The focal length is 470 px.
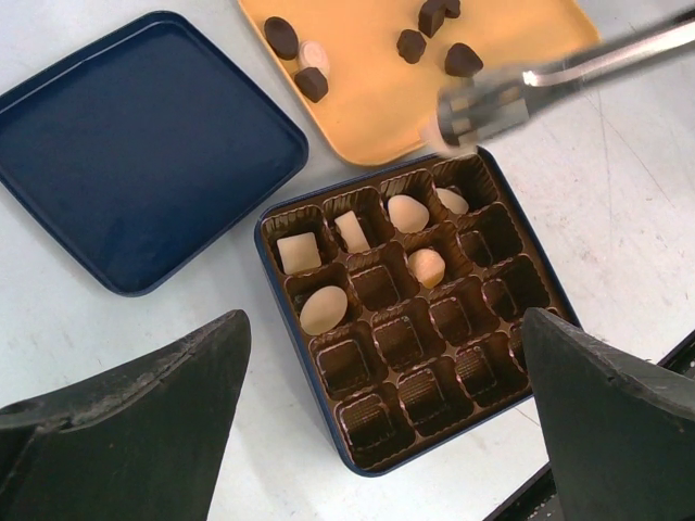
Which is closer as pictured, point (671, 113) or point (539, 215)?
point (539, 215)

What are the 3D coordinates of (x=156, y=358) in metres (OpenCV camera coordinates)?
(-0.041, 0.021, 0.105)

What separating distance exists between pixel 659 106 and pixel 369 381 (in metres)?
0.404

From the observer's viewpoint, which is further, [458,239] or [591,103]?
[591,103]

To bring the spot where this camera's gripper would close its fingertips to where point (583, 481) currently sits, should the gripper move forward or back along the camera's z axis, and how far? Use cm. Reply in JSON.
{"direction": "back", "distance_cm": 5.1}

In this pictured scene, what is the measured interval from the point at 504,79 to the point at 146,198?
0.882ft

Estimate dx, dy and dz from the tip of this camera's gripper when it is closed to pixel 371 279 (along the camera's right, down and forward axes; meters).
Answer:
(0.007, -0.004, 0.199)

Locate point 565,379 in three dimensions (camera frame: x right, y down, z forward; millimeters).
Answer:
(52, 29, 107)

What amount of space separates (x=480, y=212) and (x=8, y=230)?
0.339 meters

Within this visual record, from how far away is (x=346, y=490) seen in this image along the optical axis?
0.321 m

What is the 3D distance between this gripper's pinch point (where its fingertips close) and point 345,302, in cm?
18.5

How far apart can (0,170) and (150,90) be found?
0.121m

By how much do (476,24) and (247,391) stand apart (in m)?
0.394

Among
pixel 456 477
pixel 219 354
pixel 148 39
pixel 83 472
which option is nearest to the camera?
pixel 83 472

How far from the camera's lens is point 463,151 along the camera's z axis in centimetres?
29.2

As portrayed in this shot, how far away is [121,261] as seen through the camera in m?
0.350

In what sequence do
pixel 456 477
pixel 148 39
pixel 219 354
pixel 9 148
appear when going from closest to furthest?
pixel 219 354
pixel 456 477
pixel 9 148
pixel 148 39

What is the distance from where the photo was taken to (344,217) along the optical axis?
0.351 m

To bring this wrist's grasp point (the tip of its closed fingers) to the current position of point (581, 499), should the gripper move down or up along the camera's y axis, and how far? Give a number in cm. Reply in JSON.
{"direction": "down", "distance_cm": 3.6}

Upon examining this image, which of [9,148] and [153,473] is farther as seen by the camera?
[9,148]

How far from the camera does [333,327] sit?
0.332m

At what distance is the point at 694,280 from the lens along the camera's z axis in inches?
15.48

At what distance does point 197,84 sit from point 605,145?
373 millimetres

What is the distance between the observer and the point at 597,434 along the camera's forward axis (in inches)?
3.55

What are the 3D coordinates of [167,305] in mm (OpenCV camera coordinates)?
(-127, 32, 346)

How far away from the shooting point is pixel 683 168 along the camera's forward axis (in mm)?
427

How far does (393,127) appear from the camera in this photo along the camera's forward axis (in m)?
0.403
